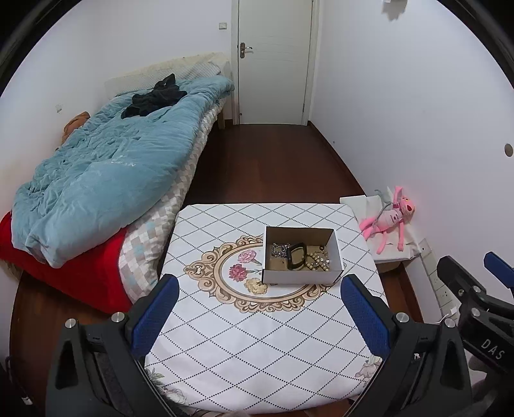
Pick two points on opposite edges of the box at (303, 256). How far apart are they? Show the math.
Real span ≈ 13.6 cm
Opposite edges: (303, 284), (304, 227)
Span in the image = √((304 − 303)² + (284 − 227)²) = 57 px
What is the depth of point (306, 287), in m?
0.43
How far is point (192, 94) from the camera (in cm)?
117.4
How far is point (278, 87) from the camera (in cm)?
187.2
